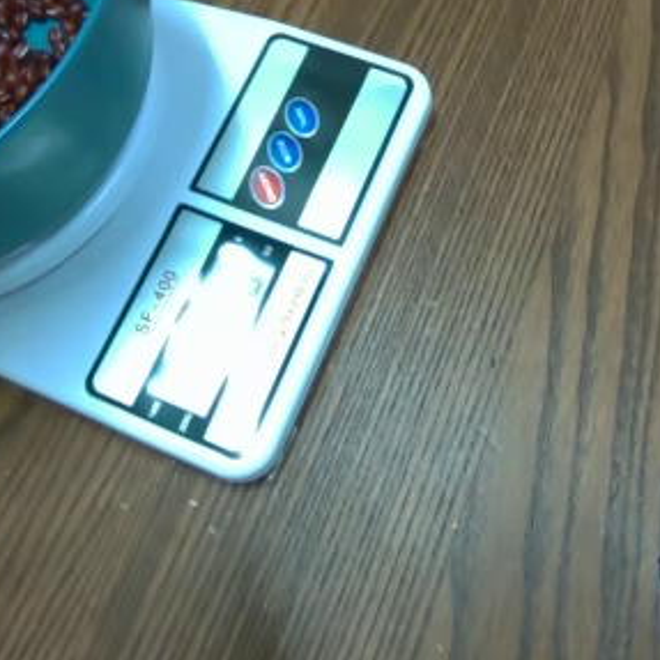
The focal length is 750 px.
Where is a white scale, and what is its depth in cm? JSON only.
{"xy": [159, 316], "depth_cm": 23.6}
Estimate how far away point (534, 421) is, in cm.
22.6
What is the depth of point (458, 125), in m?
0.27
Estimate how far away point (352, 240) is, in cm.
24.2
